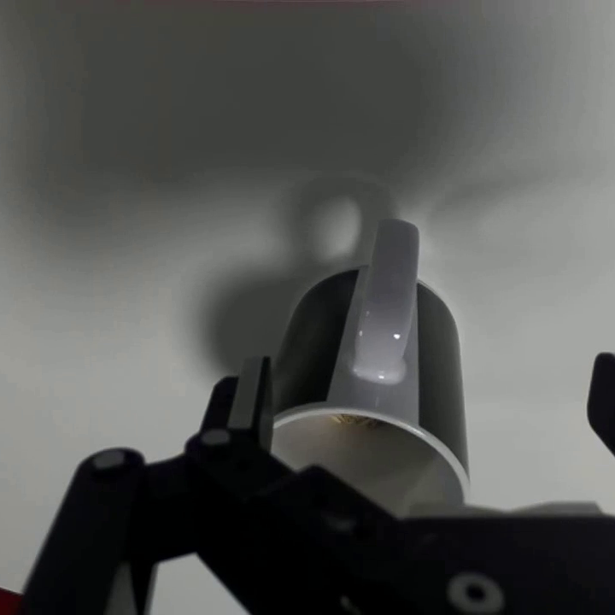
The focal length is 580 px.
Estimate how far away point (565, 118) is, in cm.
23.1
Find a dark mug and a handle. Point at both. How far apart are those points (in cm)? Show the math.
Dark mug: pixel (377, 408), depth ≈ 19.7 cm
Handle: pixel (388, 304), depth ≈ 19.5 cm
Gap in the image plane ≈ 3.5 cm
Depth gap = 19.7 − 19.5 = 0.2 cm
Distance = √(gap in the image plane² + depth gap²) = √(3.5² + 0.2²) = 3.5 cm
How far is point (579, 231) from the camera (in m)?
0.254
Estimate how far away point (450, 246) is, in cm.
26.9
